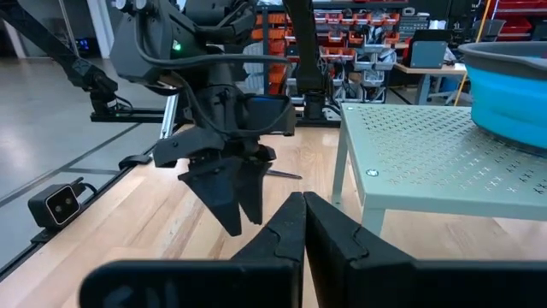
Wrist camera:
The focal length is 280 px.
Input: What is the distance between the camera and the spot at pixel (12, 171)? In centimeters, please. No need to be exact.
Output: 217 centimeters
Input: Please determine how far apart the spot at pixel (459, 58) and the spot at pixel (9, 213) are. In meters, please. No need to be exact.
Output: 3.39 meters
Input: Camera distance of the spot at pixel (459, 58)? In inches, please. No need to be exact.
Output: 89 inches
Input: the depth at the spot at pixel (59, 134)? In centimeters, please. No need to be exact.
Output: 287 centimeters
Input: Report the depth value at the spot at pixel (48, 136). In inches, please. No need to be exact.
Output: 111 inches
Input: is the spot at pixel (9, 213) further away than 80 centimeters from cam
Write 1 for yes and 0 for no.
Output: 1
